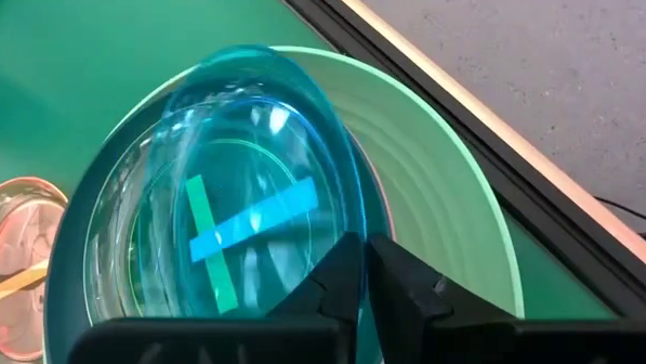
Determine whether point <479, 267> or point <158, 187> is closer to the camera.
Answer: point <479, 267>
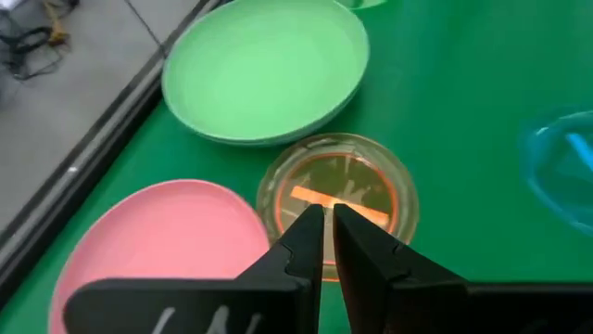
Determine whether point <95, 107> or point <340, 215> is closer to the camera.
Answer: point <340, 215>
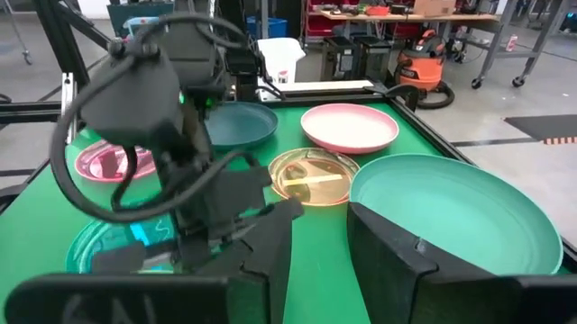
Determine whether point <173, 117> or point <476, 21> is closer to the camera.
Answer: point <173, 117>
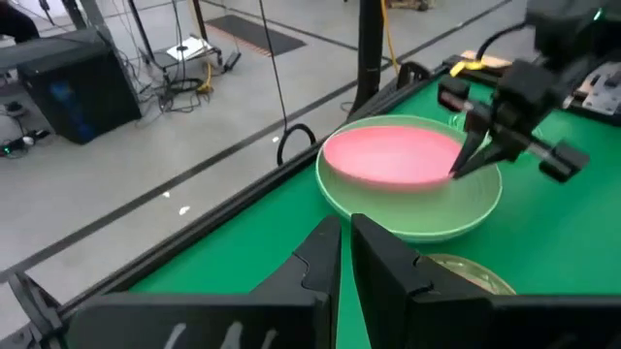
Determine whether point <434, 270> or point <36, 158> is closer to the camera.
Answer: point <434, 270>
